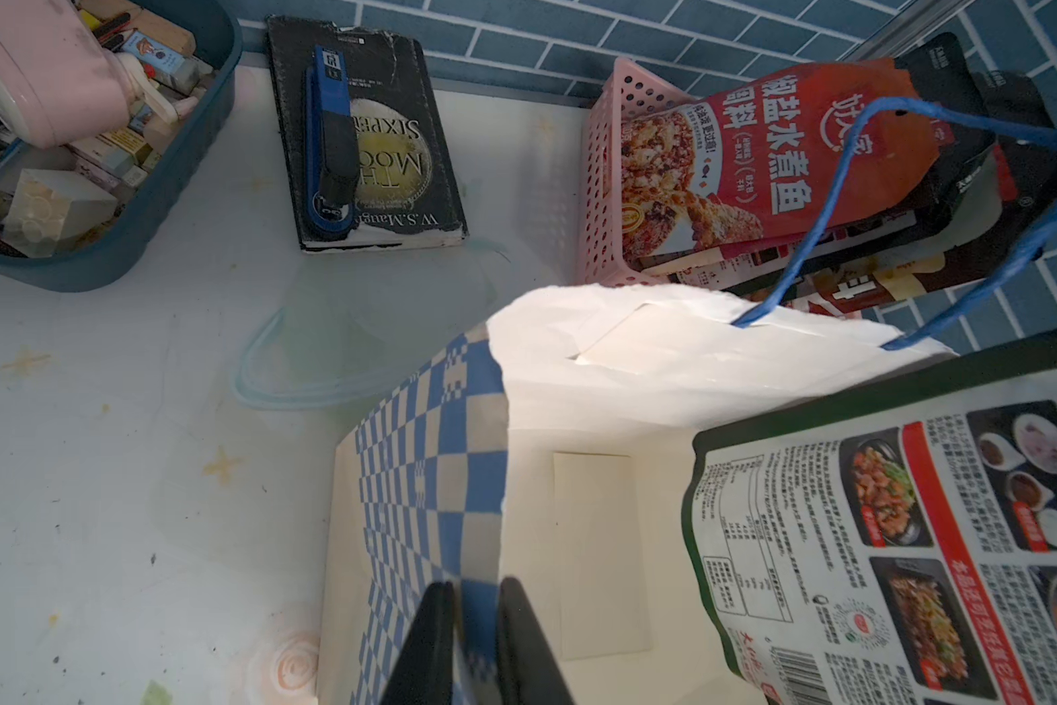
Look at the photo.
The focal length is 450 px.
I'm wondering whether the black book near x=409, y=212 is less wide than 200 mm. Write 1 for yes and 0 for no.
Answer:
1
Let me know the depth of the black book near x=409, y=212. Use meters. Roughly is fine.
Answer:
0.40 m or so.
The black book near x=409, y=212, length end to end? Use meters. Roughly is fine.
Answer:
It measures roughly 0.21 m.
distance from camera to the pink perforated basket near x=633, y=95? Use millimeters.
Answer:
The depth is 519 mm.
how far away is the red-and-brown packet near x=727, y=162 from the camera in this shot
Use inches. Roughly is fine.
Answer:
17 in.
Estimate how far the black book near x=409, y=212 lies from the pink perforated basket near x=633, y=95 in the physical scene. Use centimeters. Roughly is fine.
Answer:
It's about 31 cm.
